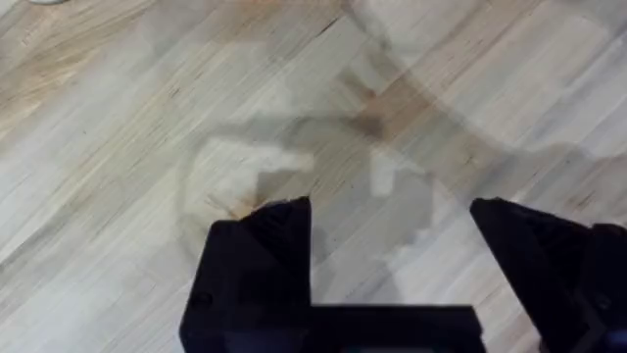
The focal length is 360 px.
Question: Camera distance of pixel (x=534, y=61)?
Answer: Maybe 39.4 centimeters.

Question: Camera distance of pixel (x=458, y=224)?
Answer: Maybe 39.4 centimeters.

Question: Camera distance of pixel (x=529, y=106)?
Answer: Maybe 39.5 centimeters.

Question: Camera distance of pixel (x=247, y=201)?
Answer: Maybe 38.1 centimeters.

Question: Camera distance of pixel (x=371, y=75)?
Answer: Maybe 38.5 centimeters.

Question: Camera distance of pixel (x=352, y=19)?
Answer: Maybe 38.2 centimeters.

